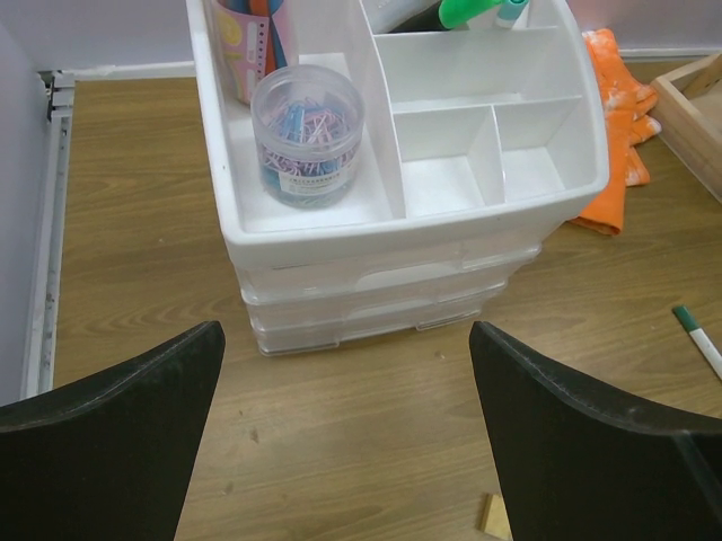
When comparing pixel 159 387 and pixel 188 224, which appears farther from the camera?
pixel 188 224

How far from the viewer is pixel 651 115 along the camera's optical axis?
0.617 meters

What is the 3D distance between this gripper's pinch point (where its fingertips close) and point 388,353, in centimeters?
30.4

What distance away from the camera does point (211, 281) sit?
45.2 centimetres

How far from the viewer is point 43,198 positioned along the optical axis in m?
0.489

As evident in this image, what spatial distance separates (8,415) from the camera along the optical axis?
7.3 centimetres

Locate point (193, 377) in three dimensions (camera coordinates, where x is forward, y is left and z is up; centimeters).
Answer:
(12.5, 4.8, -2.9)

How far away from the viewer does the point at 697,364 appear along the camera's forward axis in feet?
1.590

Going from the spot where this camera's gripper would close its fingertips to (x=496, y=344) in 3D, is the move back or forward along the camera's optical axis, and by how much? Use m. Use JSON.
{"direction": "back", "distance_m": 0.026}

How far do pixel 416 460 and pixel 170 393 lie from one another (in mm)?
343

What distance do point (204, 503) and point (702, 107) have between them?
828 mm

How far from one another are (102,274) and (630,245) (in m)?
0.600

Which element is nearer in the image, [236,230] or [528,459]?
[528,459]

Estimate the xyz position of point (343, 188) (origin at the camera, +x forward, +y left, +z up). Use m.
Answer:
(0.260, 0.012, 0.051)

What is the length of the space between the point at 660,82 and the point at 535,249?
0.433 meters

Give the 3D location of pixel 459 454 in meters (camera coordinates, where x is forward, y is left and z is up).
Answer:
(0.415, -0.090, -0.169)

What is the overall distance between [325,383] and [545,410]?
0.351 m

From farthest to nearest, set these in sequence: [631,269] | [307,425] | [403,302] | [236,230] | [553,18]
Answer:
[631,269] → [307,425] → [403,302] → [553,18] → [236,230]

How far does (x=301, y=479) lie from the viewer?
389mm

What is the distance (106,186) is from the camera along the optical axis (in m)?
0.481

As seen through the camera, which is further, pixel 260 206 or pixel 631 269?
pixel 631 269

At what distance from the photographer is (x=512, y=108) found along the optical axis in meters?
0.266

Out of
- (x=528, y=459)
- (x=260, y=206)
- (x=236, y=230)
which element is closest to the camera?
(x=528, y=459)

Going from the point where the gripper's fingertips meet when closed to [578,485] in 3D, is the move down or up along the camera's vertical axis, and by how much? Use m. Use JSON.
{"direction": "down", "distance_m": 0.018}

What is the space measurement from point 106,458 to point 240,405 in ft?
1.123

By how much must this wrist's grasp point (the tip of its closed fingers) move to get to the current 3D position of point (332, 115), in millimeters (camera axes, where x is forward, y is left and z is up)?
(90, 11, 106)

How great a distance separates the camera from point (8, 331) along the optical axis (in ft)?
1.371
